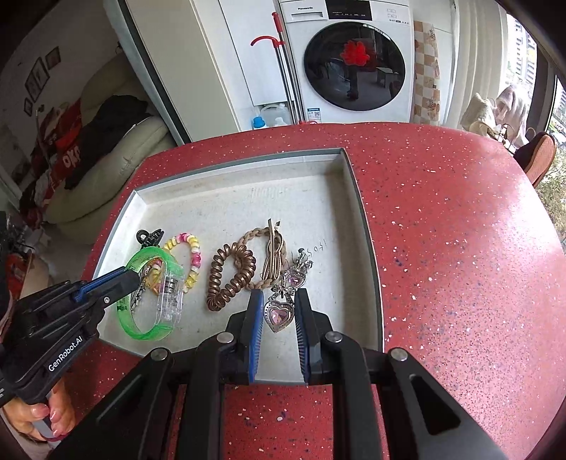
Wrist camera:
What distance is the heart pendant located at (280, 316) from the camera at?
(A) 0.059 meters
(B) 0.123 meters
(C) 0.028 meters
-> B
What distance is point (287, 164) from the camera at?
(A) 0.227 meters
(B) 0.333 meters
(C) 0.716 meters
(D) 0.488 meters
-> A
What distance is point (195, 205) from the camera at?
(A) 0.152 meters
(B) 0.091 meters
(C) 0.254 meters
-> C
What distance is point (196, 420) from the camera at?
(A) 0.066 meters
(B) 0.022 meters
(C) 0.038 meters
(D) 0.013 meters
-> C
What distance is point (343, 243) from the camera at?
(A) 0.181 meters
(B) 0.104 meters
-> A
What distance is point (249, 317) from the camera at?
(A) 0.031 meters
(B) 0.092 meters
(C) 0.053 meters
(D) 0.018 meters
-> B
